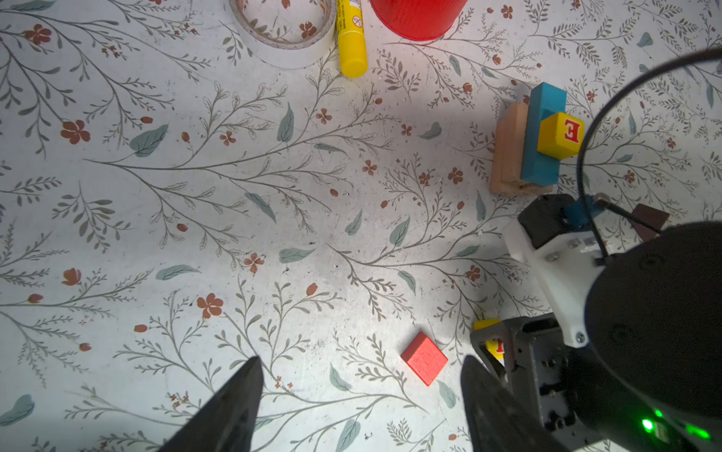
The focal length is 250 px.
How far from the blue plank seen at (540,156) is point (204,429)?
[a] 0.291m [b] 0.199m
[a] 0.291m
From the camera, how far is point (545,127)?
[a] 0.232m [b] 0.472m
[a] 0.232m
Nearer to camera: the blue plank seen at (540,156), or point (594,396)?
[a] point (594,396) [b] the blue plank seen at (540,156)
[a] point (594,396)
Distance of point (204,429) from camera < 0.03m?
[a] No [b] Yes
[a] No
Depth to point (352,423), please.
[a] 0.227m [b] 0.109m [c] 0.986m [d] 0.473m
[a] 0.227m
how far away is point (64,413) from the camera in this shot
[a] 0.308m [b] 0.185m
[b] 0.185m
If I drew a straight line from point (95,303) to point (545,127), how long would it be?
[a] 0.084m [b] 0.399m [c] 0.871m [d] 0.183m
[b] 0.399m
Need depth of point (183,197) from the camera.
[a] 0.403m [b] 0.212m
[b] 0.212m
